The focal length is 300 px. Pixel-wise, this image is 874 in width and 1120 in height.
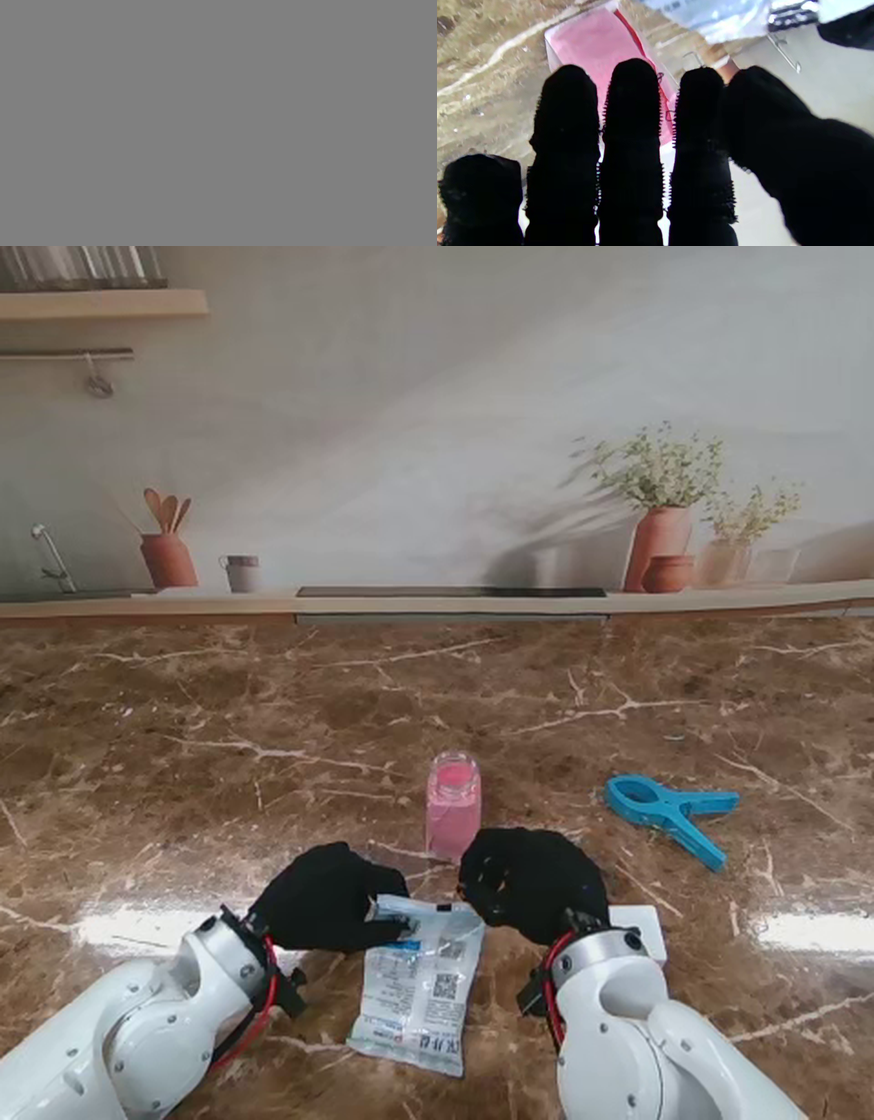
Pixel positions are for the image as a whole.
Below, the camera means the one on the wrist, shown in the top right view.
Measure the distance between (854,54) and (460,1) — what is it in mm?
1018

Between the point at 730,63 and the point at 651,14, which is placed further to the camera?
the point at 730,63

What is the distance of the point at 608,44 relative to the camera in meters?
0.19

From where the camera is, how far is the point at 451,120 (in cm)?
20.6

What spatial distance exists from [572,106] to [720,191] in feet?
0.19

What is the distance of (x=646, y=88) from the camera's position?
105mm

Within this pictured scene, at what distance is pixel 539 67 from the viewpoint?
22.1cm

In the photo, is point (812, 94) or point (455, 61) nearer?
point (455, 61)

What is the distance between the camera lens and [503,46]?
6.91 inches

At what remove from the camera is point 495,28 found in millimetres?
159

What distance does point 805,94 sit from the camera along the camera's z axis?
0.84 m

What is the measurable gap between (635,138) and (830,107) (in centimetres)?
87.3

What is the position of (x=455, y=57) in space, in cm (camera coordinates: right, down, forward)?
(-10.9, -3.6, 15.7)

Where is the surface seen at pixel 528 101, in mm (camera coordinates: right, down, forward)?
(-111, -20, 258)

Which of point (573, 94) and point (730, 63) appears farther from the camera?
point (730, 63)

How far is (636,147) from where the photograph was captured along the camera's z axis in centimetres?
10.0

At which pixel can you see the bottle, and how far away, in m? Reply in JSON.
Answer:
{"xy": [598, 41], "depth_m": 0.192}

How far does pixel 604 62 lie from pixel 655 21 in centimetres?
10.3
